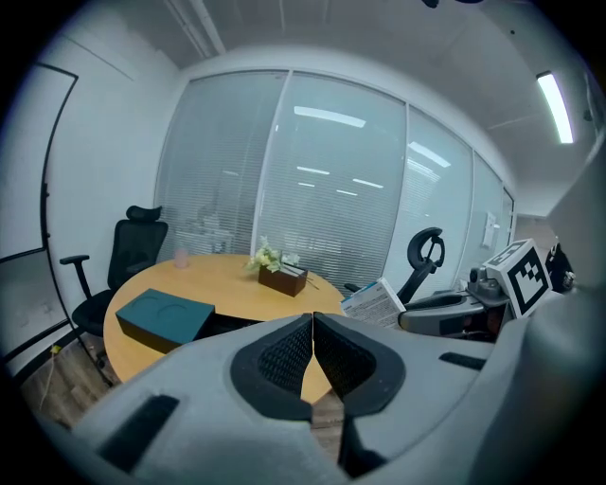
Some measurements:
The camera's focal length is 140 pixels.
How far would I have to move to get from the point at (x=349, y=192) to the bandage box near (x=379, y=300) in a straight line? ~979 mm
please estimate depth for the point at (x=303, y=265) ~1091 mm
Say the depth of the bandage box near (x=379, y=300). ~173 mm
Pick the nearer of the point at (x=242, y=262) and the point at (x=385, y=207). the point at (x=242, y=262)
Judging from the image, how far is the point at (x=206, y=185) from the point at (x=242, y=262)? ~713 mm
